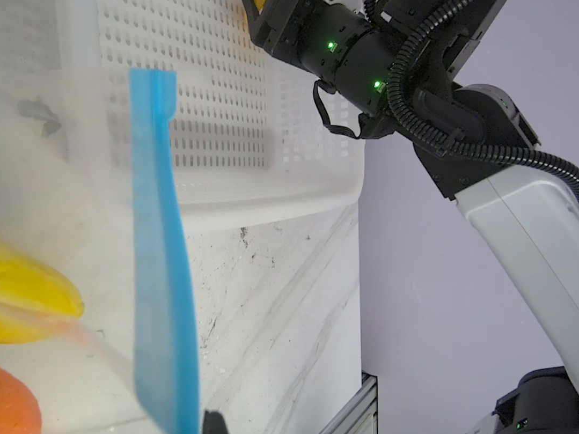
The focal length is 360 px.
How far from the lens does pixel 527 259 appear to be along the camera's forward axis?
0.303m

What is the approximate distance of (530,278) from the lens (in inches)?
12.01

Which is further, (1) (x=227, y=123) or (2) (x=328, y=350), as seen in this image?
(2) (x=328, y=350)

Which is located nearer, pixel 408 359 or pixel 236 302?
pixel 236 302

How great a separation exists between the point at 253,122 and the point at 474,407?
0.638 m

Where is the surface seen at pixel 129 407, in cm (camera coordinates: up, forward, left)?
(-15.9, 29.4, 14.1)

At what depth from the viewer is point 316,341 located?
1.945ft

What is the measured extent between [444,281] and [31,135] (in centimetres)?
70.0

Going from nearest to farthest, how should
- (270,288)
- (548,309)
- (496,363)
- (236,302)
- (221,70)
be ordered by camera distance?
(548,309), (221,70), (236,302), (270,288), (496,363)

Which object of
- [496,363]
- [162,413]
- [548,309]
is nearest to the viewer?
[162,413]

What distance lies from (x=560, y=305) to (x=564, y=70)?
1.565 feet

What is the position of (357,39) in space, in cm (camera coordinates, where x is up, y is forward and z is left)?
(13.7, 32.6, -5.1)

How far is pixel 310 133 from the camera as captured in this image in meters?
0.463

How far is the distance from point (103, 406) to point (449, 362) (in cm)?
65.7

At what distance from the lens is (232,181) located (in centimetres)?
41.3

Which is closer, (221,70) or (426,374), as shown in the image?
(221,70)

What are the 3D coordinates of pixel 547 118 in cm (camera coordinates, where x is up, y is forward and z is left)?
(13.7, 66.2, -37.3)

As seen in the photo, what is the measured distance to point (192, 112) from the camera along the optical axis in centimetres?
35.4

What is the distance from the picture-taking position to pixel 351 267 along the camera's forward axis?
0.707 metres

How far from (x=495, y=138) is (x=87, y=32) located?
268mm

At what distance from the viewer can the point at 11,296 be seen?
0.148 metres

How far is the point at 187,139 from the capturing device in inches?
13.77

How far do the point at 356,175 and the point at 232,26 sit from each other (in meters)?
0.210
